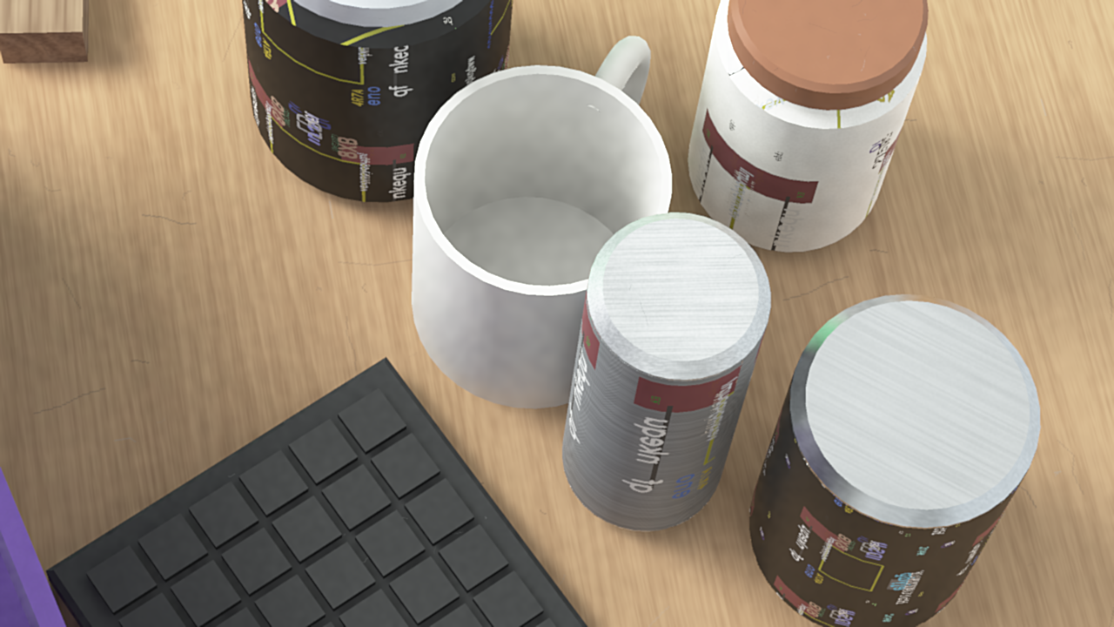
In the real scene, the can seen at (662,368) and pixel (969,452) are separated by 9.5 cm, point to point.
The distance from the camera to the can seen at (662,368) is 80.4 cm.
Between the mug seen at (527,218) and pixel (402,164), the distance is 5.2 cm.
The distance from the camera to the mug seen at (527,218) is 96.4 cm.
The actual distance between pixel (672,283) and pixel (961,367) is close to 9.2 cm.
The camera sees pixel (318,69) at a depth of 88.5 cm.
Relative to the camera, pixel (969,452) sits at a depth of 82.3 cm.
